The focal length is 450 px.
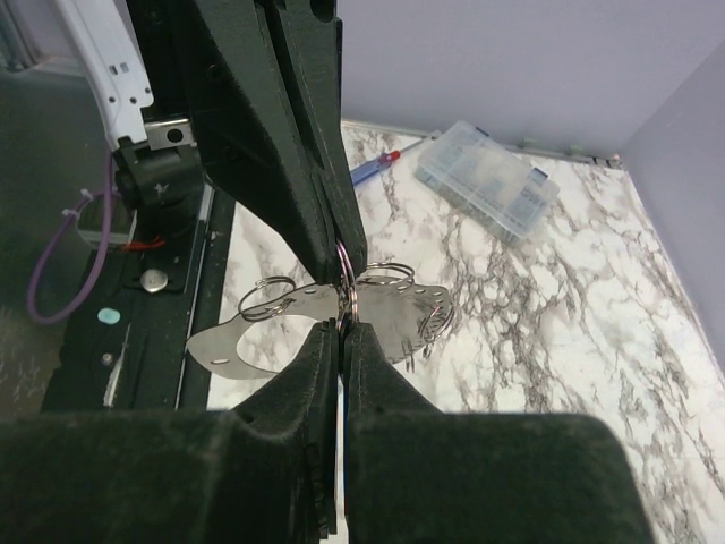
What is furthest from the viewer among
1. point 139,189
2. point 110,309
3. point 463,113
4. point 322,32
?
point 463,113

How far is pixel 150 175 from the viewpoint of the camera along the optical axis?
1.444 feet

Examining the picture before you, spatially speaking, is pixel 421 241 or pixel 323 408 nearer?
pixel 323 408

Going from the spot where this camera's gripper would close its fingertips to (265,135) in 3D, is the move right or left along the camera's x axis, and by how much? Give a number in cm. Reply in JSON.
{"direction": "left", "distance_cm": 2.3}

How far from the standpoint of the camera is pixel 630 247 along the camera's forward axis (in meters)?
0.739

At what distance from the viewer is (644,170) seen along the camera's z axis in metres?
0.825

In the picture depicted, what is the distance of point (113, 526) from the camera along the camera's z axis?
2.8 centimetres

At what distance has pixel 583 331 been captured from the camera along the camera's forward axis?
2.061 ft

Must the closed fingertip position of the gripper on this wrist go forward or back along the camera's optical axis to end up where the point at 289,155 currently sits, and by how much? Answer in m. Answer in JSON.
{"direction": "back", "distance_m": 0.019}

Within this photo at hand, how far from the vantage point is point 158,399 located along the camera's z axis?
464mm

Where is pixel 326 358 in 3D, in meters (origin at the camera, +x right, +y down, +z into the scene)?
(-0.009, 0.020, 0.107)

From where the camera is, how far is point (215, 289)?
54.3 centimetres

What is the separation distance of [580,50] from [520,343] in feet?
1.572

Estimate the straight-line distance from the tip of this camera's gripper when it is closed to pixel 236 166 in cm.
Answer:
7.6

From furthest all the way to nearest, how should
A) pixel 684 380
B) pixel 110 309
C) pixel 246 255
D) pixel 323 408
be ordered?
pixel 684 380
pixel 246 255
pixel 110 309
pixel 323 408

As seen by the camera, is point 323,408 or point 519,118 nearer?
point 323,408

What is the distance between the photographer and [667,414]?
0.589 m

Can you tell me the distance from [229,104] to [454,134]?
629mm

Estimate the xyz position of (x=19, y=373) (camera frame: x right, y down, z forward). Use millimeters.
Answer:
(-351, 100, 445)

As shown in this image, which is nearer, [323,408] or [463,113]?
[323,408]

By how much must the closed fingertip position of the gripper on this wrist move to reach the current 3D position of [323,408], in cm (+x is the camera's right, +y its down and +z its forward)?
(-0.2, 0.4, -7.0)

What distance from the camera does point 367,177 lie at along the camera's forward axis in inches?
26.69

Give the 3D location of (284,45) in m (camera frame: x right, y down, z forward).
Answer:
(-0.024, -0.068, 0.130)

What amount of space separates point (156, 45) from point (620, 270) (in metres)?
0.736

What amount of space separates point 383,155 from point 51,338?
50.1 cm

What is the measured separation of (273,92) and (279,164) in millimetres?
21

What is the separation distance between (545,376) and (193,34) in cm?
56.5
